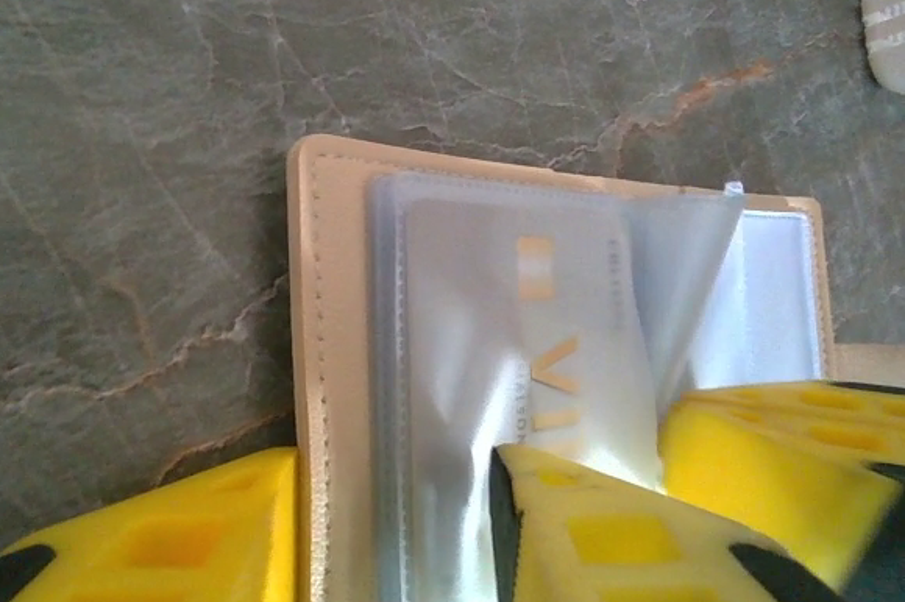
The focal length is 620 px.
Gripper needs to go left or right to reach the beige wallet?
Left
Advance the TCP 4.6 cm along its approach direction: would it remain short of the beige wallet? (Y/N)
N
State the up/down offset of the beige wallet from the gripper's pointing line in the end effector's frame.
Up: 4.3 cm
